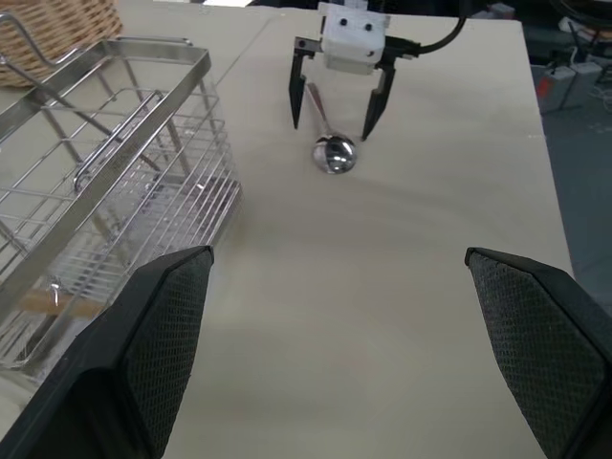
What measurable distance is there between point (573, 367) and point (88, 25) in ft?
2.007

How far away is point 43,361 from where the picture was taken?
197 millimetres

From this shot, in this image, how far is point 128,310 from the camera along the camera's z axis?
0.212ft

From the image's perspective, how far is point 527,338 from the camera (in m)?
0.075

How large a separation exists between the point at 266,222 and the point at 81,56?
17.3cm

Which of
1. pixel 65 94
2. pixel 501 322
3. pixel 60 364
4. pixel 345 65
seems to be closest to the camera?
pixel 60 364

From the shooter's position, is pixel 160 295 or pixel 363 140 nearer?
pixel 160 295

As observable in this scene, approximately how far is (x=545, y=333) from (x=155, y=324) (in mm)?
71

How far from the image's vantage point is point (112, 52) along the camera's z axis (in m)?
0.254

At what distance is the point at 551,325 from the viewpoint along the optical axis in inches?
2.66

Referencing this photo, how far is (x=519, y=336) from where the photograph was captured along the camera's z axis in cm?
7.8

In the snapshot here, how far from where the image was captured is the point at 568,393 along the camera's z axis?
63 mm

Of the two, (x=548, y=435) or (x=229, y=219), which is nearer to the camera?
(x=548, y=435)

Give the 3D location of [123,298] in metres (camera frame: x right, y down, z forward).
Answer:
(-0.033, 0.012, 0.068)

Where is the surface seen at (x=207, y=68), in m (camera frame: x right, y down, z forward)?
(-0.063, -0.105, 0.239)

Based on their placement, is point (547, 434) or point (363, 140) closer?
point (547, 434)

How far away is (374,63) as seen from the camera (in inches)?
11.49

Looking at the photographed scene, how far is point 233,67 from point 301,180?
251 mm

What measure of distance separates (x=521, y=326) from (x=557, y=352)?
0.037 feet

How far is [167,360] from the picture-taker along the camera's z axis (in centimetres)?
7.0

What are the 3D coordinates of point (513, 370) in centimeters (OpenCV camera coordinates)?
(4.4, 3.0, 8.0)

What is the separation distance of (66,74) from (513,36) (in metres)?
0.564

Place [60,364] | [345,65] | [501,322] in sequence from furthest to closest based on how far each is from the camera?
[345,65], [501,322], [60,364]
